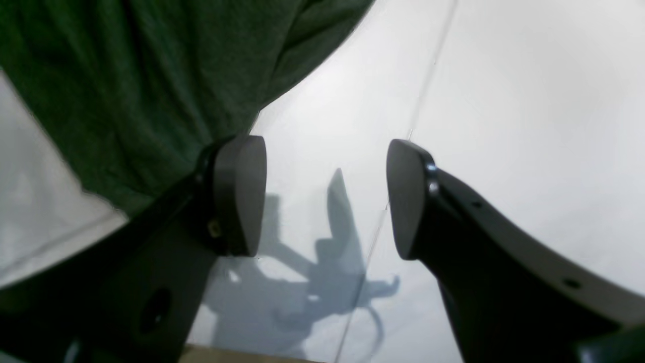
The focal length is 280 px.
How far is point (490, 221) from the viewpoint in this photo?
0.217ft

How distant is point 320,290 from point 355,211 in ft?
0.211

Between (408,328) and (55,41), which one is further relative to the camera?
(408,328)

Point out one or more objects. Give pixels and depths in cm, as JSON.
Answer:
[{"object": "t-shirt", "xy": [126, 75], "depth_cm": 15.8}]

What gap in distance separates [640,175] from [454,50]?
8.19 inches

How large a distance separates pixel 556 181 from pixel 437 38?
0.503ft

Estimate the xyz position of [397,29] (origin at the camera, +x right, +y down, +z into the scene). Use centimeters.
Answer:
(4.9, -10.2, 18.4)

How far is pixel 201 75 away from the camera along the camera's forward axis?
165 mm

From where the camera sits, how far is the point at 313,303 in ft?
0.674

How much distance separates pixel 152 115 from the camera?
0.545ft

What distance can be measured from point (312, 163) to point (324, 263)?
7.4 centimetres

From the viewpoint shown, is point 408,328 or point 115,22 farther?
point 408,328

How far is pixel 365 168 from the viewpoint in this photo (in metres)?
0.195

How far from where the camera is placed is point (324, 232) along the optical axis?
19.9cm

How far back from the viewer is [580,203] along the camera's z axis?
231 millimetres

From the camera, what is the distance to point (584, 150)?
223mm

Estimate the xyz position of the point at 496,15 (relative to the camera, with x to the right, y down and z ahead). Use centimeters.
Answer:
(12.0, -11.5, 19.0)
